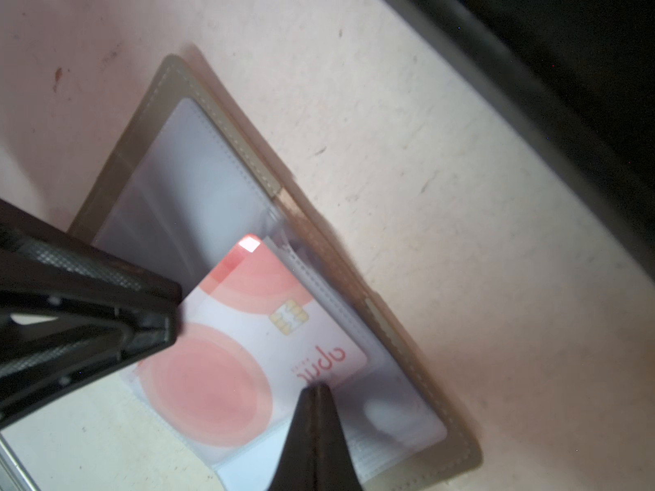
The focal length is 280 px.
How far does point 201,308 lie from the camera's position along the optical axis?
10.4cm

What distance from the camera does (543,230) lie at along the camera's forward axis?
74 mm

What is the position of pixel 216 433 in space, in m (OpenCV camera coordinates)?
(-0.048, 0.076, 0.117)

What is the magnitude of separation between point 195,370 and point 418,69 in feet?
0.419

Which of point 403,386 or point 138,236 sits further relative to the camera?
point 138,236

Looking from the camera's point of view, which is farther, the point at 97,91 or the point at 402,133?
the point at 97,91

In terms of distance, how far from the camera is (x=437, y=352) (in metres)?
0.088

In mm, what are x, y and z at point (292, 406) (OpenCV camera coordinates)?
(-13, 57, 104)

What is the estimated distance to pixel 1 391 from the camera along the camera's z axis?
0.079 metres

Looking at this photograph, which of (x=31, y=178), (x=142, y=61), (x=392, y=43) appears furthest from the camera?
(x=31, y=178)

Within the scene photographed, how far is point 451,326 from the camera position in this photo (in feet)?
0.279

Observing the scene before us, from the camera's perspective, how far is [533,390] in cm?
8.2

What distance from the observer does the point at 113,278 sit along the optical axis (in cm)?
9.0

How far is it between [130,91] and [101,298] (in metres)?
0.075

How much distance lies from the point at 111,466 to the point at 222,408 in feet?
0.341

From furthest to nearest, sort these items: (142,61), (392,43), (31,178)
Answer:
(31,178) > (142,61) > (392,43)

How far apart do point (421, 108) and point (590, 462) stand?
0.344ft

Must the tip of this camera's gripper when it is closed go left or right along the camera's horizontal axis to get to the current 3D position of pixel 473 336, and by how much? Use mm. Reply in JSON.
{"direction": "right", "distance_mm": 48}

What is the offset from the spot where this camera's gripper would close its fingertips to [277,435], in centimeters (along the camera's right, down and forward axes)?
(-1.5, 2.1, 1.4)

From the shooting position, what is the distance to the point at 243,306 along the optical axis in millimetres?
99

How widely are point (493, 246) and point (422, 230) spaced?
0.019 m

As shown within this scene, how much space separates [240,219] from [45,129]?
0.362 feet

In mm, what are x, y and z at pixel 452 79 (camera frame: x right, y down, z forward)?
(32, -41, 72)

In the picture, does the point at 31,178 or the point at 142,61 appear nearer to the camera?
the point at 142,61

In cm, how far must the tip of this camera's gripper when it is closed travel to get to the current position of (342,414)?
1.2

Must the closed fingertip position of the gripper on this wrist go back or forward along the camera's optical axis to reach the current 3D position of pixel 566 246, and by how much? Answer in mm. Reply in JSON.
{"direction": "back", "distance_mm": 21}

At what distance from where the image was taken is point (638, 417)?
7.5 cm
